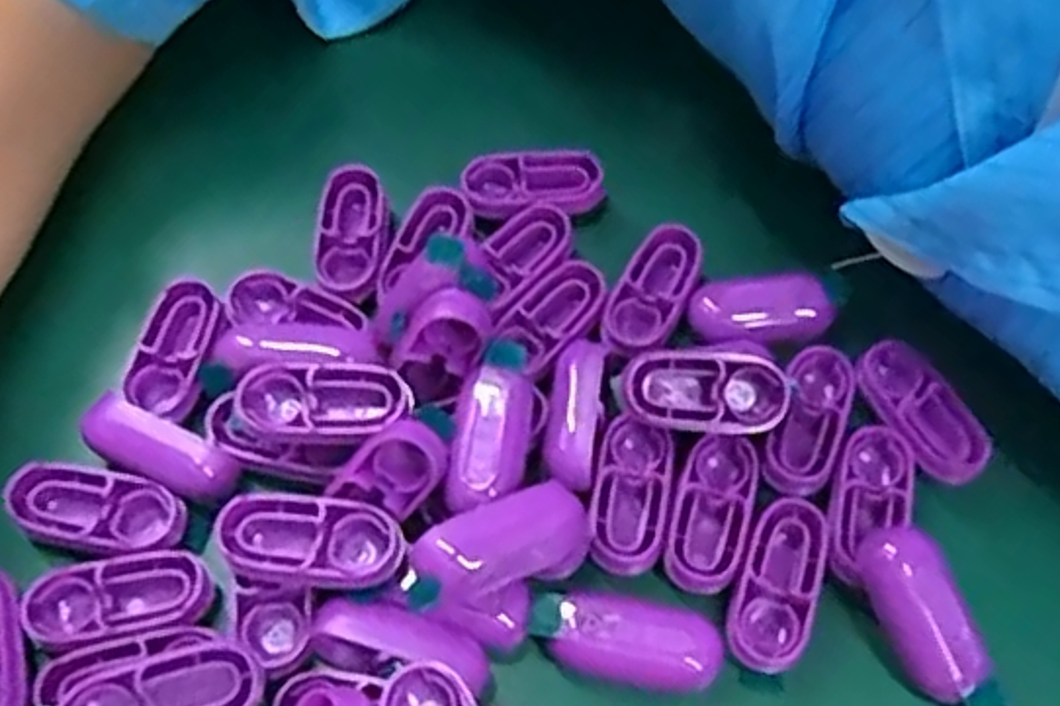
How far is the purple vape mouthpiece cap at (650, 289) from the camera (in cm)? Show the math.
Edges: (685, 225), (622, 354)
True size ≈ 3.2 cm
Apparent size = √((685 − 622)² + (354 − 225)²) = 144 px
Focal length ≈ 1090 px
Depth = focal length × true size ÷ apparent size = 1090 × 3.2 ÷ 144 = 24.2 cm
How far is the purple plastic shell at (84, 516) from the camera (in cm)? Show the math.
Edges: (3, 495), (186, 530)
True size ≈ 3.7 cm
Apparent size = √((186 − 3)² + (530 − 495)²) = 186 px
Depth = focal length × true size ÷ apparent size = 1090 × 3.7 ÷ 186 = 21.7 cm
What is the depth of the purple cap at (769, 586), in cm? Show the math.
Edges: (800, 498), (756, 672)
True size ≈ 3.5 cm
Apparent size = √((800 − 756)² + (672 − 498)²) = 179 px
Depth = focal length × true size ÷ apparent size = 1090 × 3.5 ÷ 179 = 21.3 cm
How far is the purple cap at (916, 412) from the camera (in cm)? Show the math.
Edges: (870, 347), (975, 478)
True size ≈ 3.6 cm
Apparent size = √((975 − 870)² + (478 − 347)²) = 168 px
Depth = focal length × true size ÷ apparent size = 1090 × 3.6 ÷ 168 = 23.4 cm
